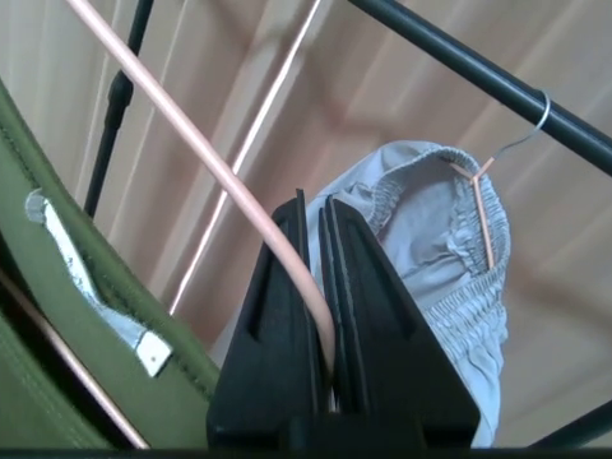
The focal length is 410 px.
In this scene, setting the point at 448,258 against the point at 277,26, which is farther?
the point at 277,26

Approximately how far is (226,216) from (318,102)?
295 mm

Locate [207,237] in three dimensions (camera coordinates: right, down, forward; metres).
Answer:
(-0.209, 0.018, 0.872)

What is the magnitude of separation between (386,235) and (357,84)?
26.6 centimetres

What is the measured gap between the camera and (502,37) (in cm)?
51.7

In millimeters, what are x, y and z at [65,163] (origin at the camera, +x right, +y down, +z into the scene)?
(-609, -166, 1023)

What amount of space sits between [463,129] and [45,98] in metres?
0.972

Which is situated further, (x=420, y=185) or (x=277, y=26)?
(x=277, y=26)

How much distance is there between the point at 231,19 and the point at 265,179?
0.280m

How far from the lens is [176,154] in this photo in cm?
87.8

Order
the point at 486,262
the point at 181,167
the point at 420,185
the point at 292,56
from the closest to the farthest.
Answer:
the point at 486,262 < the point at 420,185 < the point at 292,56 < the point at 181,167

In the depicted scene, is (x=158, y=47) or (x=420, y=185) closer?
(x=420, y=185)

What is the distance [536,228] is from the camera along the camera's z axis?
57.8 centimetres

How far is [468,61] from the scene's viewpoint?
0.349m

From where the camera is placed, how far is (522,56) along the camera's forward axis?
1.689 ft

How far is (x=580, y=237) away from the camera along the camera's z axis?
1.808ft

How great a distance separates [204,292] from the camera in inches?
37.63

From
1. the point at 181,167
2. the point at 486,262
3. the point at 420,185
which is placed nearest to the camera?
the point at 486,262

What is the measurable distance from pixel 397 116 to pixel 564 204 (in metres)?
0.248

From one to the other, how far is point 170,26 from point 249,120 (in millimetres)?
226

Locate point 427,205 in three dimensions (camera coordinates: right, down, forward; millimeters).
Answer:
(139, -27, 486)

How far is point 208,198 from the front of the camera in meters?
0.841

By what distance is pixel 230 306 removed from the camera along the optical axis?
978mm
